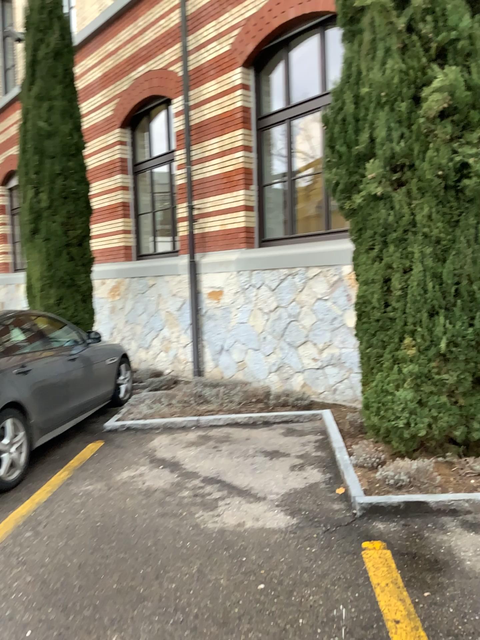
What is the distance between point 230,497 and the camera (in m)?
3.66

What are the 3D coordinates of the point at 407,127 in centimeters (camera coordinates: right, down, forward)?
(104, -114, 327)

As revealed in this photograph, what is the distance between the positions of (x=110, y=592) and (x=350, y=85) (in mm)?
3382

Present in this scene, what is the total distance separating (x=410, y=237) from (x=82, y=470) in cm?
319

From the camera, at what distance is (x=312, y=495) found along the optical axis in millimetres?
3568

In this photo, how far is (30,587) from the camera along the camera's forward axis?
2678 millimetres

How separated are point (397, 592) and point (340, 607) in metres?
0.27

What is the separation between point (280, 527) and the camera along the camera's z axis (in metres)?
3.15

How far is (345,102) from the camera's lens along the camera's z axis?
361cm

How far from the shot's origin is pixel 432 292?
333 centimetres

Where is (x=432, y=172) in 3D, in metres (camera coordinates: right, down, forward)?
(1.16, -0.84, 3.18)

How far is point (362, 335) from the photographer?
148 inches

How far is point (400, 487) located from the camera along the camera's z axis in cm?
338

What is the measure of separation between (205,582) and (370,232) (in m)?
2.31

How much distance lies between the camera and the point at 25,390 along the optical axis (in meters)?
4.45

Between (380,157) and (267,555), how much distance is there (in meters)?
2.46

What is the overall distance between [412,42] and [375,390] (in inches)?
87.3

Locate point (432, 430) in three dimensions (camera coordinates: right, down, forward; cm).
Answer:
(127, 77, 348)

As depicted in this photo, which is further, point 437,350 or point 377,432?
point 377,432

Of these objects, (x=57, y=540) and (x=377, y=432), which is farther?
(x=377, y=432)
